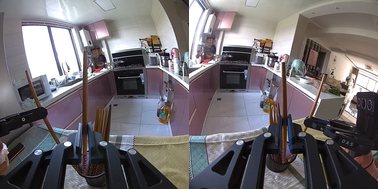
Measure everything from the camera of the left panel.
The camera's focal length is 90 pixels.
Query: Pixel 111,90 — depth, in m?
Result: 2.31
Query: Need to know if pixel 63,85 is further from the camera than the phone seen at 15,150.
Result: yes
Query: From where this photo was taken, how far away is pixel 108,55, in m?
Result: 2.60
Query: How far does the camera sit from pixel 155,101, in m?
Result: 1.87
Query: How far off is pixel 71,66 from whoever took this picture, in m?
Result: 2.13
